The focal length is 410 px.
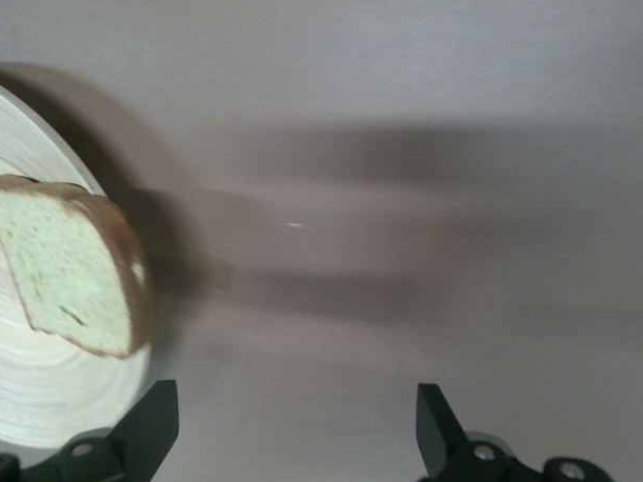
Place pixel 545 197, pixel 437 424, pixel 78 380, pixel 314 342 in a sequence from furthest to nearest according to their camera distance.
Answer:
1. pixel 78 380
2. pixel 314 342
3. pixel 545 197
4. pixel 437 424

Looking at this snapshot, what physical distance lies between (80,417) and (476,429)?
30.2cm

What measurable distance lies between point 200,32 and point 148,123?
0.218 ft

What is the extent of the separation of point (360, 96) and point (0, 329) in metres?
0.352

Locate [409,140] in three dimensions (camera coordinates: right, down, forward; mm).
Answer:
(49, -55, 224)

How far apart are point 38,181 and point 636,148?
0.353m

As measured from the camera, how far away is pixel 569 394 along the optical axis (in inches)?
9.73

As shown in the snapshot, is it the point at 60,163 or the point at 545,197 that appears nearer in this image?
the point at 545,197

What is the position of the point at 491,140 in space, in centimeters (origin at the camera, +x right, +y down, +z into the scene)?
(9.0, -5.3, 21.3)

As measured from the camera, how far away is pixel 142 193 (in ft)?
0.916

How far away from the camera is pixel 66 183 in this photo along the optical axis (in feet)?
0.789

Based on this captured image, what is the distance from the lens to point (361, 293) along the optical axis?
261 mm

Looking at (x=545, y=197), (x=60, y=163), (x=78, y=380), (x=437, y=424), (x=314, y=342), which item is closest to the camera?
(x=437, y=424)

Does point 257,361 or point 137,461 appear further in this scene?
point 257,361

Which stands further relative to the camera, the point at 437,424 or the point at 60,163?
the point at 60,163

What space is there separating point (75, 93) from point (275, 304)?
19.2 cm

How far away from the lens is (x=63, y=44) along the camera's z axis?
25.9 centimetres

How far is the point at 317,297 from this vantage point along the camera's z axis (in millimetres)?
270

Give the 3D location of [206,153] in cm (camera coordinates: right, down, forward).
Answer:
(-7.2, -5.5, 25.7)

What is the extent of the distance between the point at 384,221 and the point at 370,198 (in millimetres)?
16

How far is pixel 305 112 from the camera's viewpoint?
0.234m

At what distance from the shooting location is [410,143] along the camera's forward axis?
22.5 cm

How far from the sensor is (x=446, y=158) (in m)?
0.222
